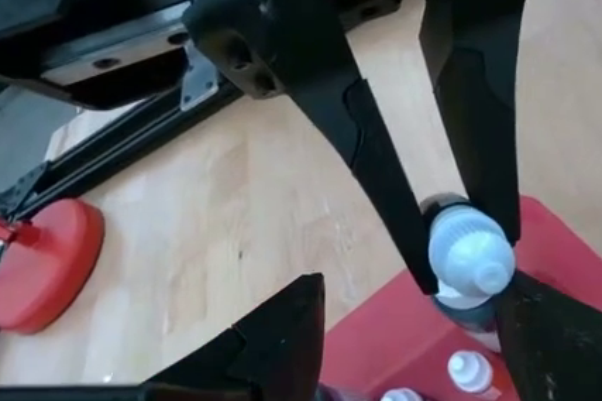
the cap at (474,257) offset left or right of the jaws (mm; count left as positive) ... -12
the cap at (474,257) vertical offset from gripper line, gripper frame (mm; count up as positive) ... 14
